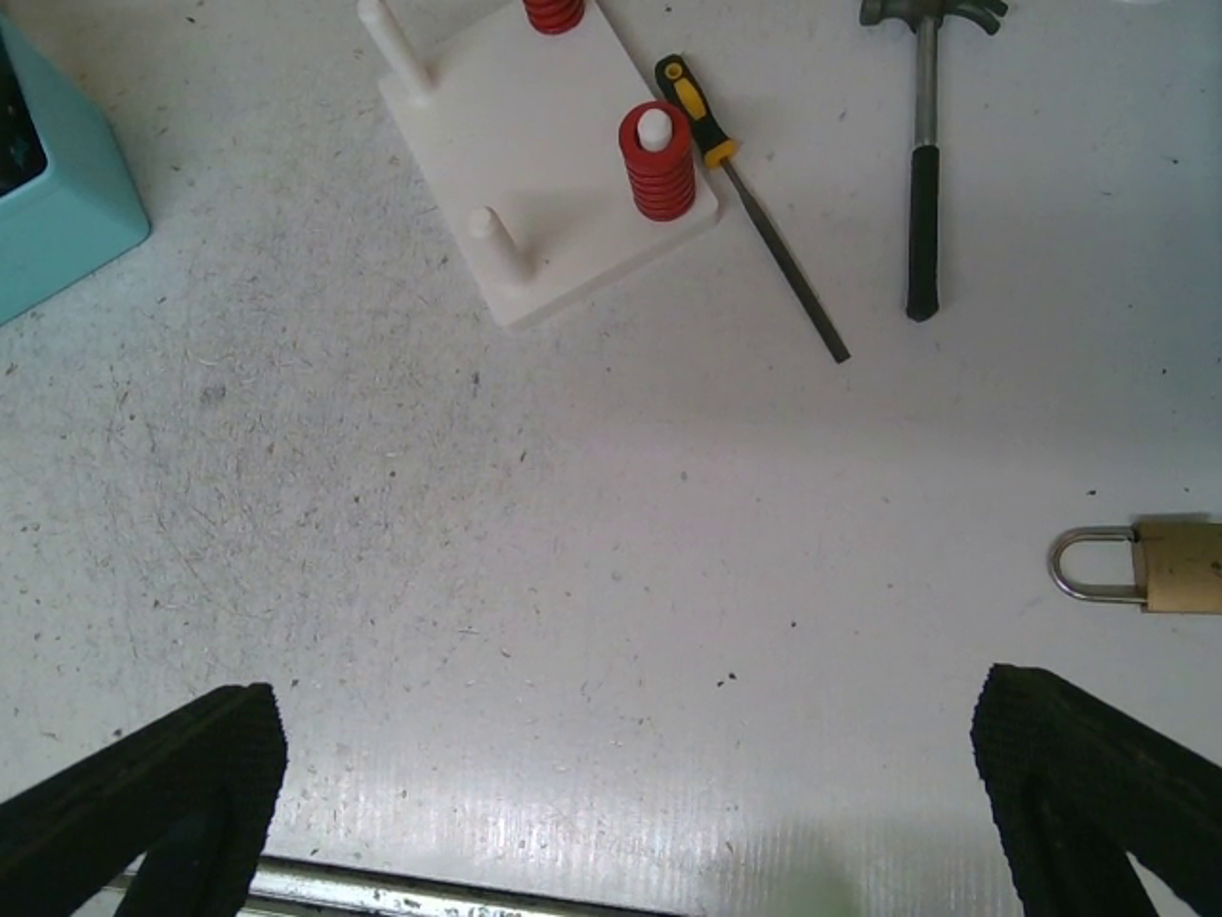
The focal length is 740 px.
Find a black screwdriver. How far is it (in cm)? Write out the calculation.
Position in the image: (676, 86)
Endpoints: (663, 58), (844, 359)
Apparent size = sqrt((844 - 663)^2 + (359 - 58)^2) = 351 px
Physical size: about 17.5 cm
Depth = focal length * physical size / apparent size = 740 * 17.5 / 351 = 36.9 cm
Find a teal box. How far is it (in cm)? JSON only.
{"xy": [73, 218], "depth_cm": 37.1}
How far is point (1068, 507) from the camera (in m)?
0.32
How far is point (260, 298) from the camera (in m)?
0.39
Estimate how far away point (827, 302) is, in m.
0.35
